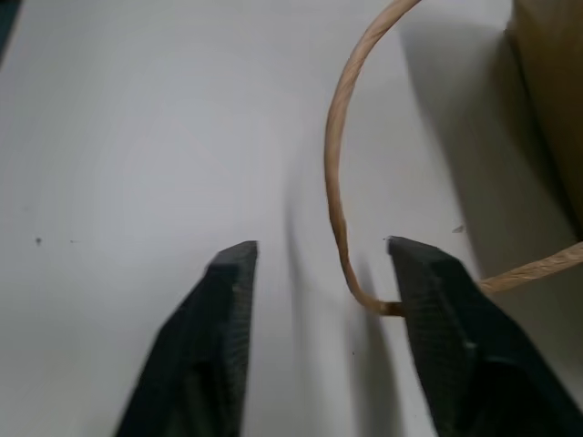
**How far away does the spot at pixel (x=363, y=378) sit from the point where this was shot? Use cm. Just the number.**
11.5

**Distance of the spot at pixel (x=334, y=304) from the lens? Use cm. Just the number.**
12.1

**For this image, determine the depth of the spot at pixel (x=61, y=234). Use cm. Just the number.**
11.6

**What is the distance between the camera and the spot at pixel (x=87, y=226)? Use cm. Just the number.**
11.9

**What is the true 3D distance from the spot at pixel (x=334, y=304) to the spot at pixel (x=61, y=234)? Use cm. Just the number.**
9.2

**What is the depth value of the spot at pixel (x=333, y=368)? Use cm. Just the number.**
11.3

